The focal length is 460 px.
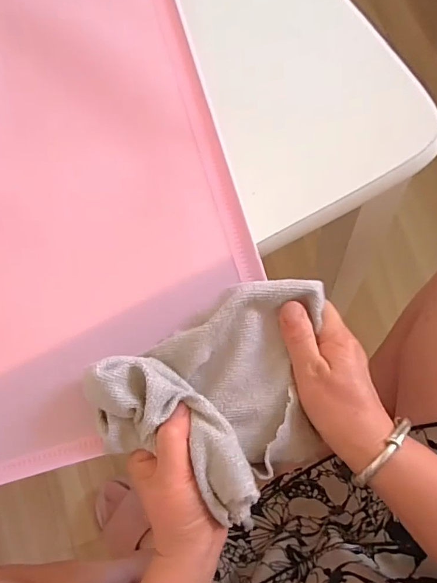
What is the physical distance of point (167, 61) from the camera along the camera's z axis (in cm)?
41.6

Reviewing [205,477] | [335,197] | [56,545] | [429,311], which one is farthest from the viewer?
[56,545]

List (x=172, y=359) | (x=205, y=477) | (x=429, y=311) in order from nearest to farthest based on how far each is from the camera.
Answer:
(x=205, y=477) < (x=172, y=359) < (x=429, y=311)

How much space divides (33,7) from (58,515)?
67.5cm

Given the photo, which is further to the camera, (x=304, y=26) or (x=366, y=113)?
(x=304, y=26)

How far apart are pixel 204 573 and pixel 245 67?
1.245 feet

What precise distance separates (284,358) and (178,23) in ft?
0.945

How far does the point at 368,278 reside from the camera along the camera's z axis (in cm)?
77.9

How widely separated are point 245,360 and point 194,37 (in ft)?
0.881

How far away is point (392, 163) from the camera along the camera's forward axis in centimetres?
36.3

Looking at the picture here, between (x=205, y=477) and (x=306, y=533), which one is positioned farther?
(x=306, y=533)

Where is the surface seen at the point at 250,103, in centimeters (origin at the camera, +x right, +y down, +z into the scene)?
(2.4, -13.6, 40.0)

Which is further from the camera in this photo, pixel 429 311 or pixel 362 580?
pixel 429 311

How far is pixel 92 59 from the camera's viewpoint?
43.5 centimetres

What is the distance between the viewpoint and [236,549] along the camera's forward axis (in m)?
0.441

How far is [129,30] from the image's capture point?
43.6 cm

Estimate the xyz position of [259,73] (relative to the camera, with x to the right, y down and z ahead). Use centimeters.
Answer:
(3.0, -16.0, 41.0)

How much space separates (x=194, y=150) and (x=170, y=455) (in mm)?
233

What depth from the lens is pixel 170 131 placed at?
1.308 feet

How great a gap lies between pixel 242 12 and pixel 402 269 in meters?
0.493

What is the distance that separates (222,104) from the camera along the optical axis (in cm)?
39.8

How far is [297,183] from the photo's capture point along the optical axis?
371mm

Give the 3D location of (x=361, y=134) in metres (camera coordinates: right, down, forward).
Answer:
(0.104, -0.107, 0.379)
